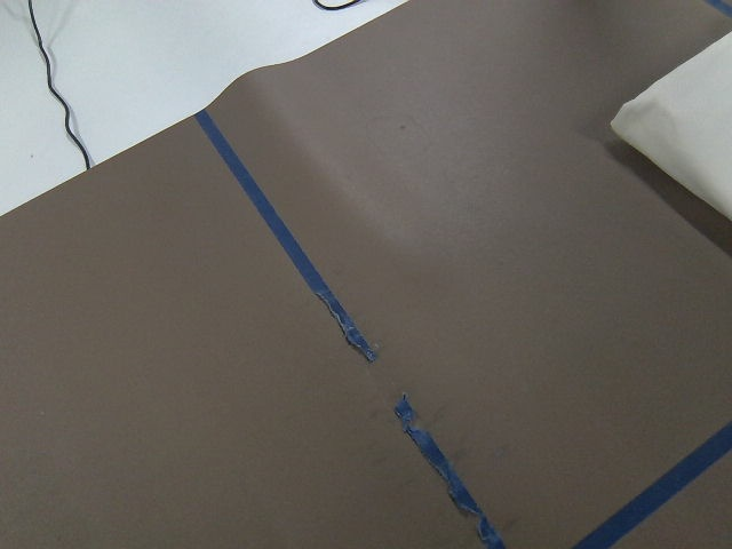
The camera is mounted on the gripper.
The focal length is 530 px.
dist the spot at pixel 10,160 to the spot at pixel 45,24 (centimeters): 22.4
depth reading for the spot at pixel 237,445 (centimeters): 30.8
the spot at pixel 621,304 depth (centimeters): 32.2
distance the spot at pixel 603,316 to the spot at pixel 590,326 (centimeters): 1.1
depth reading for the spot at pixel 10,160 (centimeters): 57.5
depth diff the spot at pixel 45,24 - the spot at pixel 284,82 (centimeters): 24.1
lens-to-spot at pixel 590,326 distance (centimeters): 31.8
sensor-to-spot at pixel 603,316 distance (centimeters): 32.0
